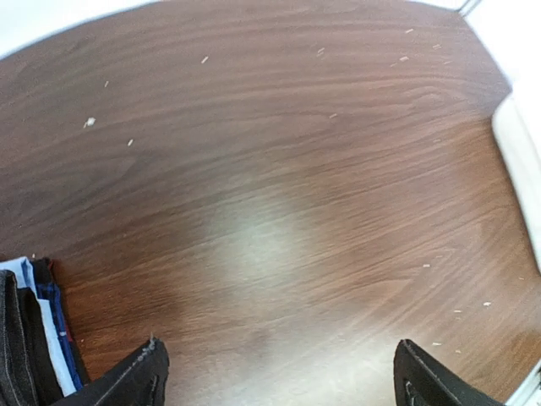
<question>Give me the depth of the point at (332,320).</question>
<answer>9.5 in.</answer>
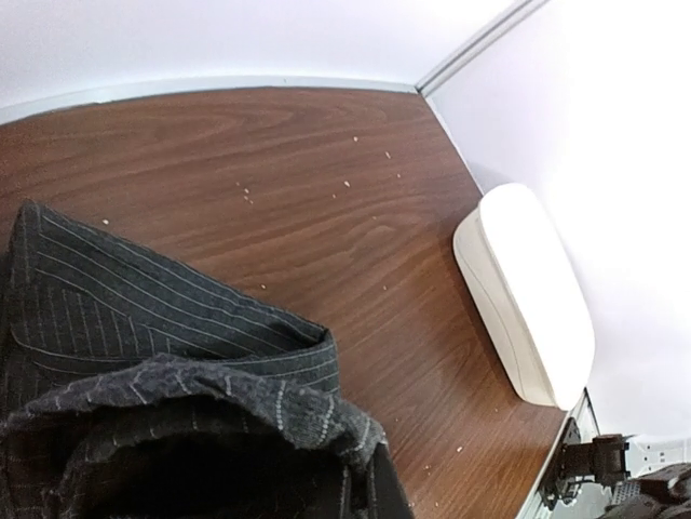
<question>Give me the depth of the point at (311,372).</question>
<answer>11.1 in.</answer>
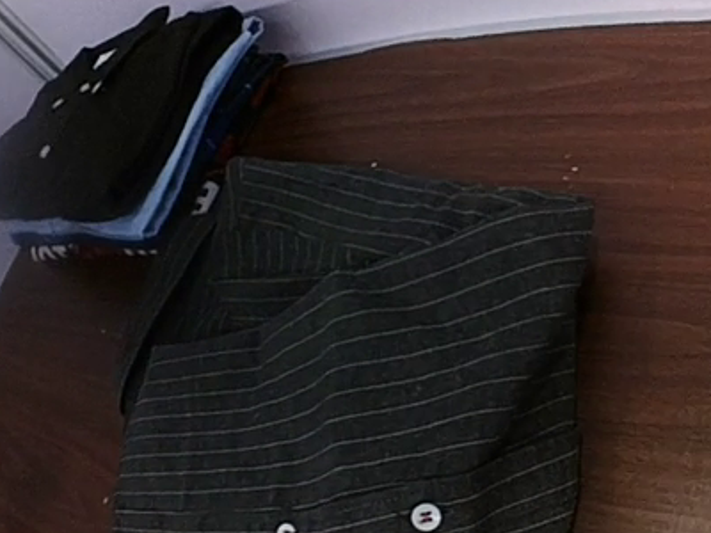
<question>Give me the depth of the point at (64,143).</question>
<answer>18.7 in.</answer>
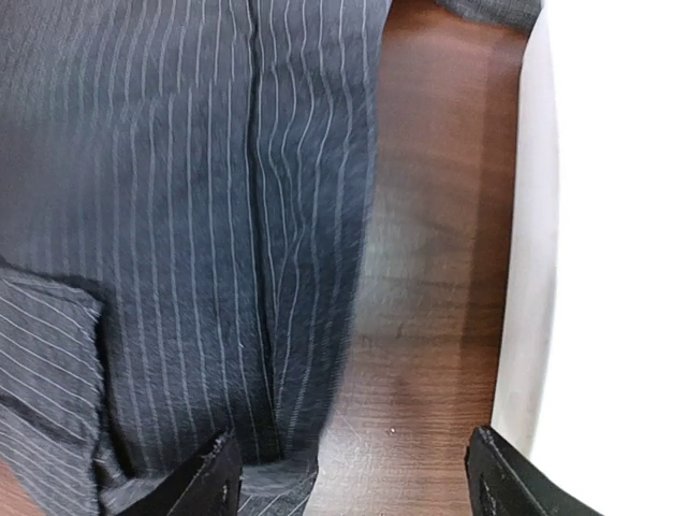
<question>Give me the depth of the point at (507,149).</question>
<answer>7.9 in.</answer>
